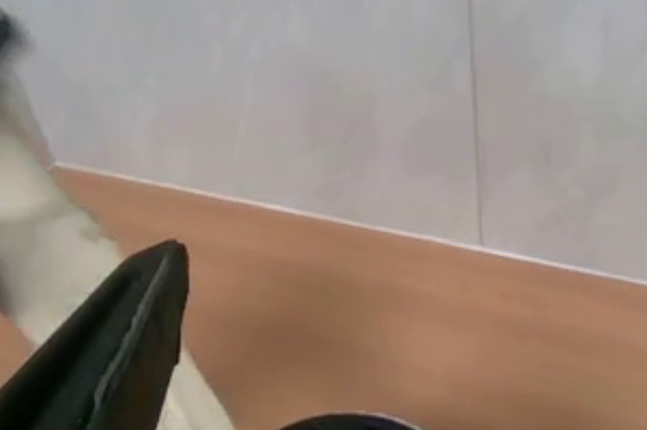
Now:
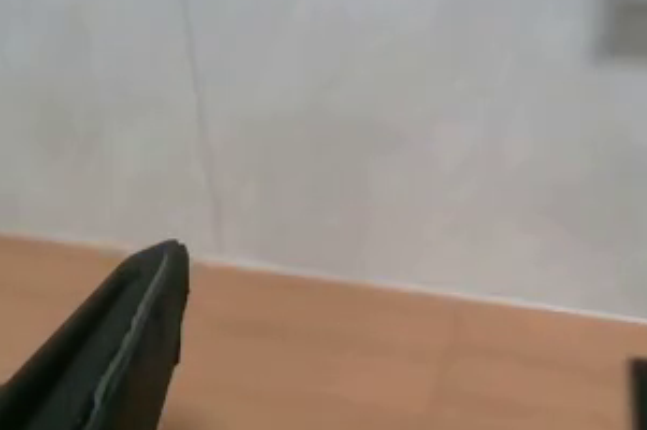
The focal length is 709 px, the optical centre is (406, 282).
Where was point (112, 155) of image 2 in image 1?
[379, 139]
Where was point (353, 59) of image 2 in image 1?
out of view
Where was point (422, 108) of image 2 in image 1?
out of view
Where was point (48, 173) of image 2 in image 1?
[315, 154]
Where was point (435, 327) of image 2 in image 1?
out of view
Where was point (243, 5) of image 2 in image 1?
out of view
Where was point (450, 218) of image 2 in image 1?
out of view
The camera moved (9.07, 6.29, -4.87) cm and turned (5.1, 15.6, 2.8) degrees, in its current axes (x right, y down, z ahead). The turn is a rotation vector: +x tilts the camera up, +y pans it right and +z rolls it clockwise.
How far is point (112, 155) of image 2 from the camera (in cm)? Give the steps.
In image 1: (379, 139)
Lens distortion: small
Corrected for the turn = (379, 139) rotated by (-5.1, -15.6, -2.8) degrees = (175, 205)
Parallax in x = 175 - 112 = 63 px
Pixels from centre = 175 - 406 = -231 px
Depth = (focal length × move right - pixels from centre × move ahead) / parallax = (709 × 9.07 - (-231) × (-4.87)) / 63 = (6430.63 - 1124.97) / 63 = 5305.66 / 63 = 84.2 cm
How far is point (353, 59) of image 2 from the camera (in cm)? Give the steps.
In image 1: out of view, so can't triangulate
Depth ≈ 70.9 cm
